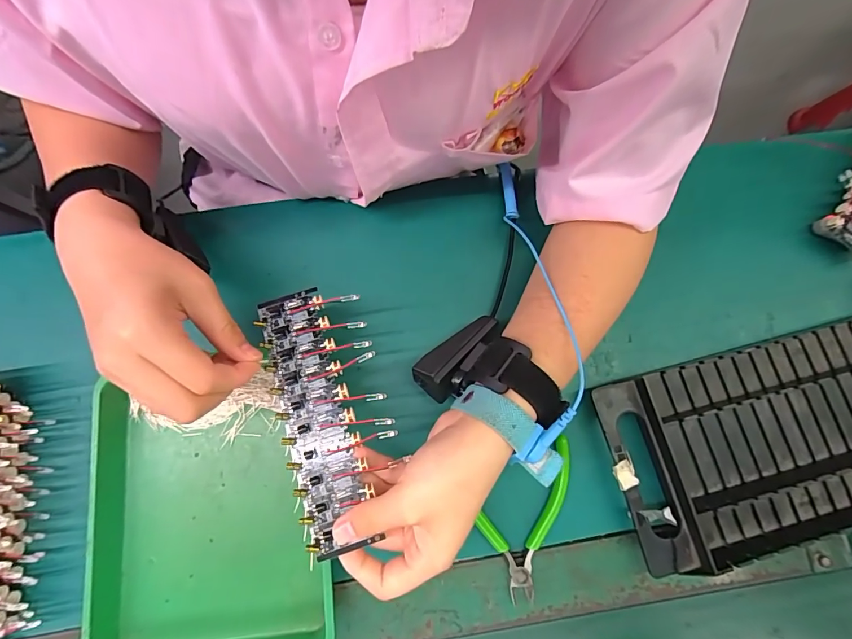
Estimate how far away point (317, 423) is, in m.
0.252
